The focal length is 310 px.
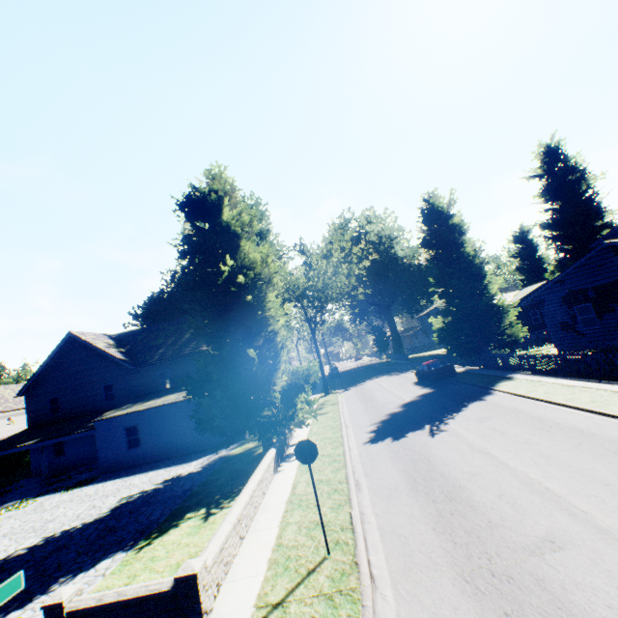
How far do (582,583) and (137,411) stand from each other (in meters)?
23.0

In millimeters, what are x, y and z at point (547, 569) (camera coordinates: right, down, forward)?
(3821, 4178, 4961)

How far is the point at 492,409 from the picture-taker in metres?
14.0

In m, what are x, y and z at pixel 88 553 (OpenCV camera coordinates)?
(-6.66, 7.39, 9.33)

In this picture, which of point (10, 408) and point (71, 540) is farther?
point (10, 408)

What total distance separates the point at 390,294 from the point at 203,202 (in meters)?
43.5

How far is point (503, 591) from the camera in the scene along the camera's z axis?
4754 mm

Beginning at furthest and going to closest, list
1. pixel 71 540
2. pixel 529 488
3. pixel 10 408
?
pixel 10 408
pixel 71 540
pixel 529 488

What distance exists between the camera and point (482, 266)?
24.5m

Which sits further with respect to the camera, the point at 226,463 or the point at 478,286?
the point at 478,286

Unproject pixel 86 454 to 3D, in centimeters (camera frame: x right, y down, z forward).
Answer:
(-1872, 1222, 2598)

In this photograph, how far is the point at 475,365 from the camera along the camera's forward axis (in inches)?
1075

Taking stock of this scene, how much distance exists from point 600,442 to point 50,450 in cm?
3585

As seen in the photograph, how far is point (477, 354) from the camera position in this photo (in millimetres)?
24125

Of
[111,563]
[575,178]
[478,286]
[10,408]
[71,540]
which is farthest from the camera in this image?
[10,408]

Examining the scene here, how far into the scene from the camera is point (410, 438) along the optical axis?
12742mm

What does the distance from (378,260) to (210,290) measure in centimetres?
4291

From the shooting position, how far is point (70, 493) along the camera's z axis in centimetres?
1705

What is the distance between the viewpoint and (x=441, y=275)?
1028 inches

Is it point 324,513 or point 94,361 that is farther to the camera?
point 94,361

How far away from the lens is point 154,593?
18.0ft

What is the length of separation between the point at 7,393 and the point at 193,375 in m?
44.5

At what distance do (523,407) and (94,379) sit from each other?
3110 cm
